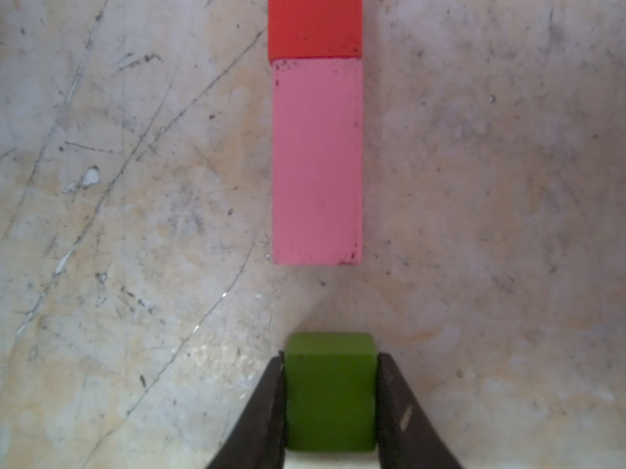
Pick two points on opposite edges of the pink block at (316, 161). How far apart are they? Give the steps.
Real size ≈ 2.8 cm
Opposite edges: (272, 161), (361, 161)
Apparent size = 361 - 272 = 89 px
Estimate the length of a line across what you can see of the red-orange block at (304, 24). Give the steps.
Real size ≈ 2.9 cm
Opposite edges: (268, 24), (361, 24)
Apparent size = 361 - 268 = 93 px
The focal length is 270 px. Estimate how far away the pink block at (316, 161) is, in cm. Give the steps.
Depth = focal length · real size / apparent size = 270 · 2.8 / 89 = 8.5 cm
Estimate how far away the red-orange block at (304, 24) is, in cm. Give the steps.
Depth = focal length · real size / apparent size = 270 · 2.9 / 93 = 8.4 cm
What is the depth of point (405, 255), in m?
0.10
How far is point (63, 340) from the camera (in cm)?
10.4
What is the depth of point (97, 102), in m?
0.10
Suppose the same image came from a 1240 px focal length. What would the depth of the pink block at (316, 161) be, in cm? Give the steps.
Depth = focal length · real size / apparent size = 1240 · 2.8 / 89 = 39.0 cm
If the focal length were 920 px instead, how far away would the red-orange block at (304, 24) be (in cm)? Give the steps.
Depth = focal length · real size / apparent size = 920 · 2.9 / 93 = 28.7 cm
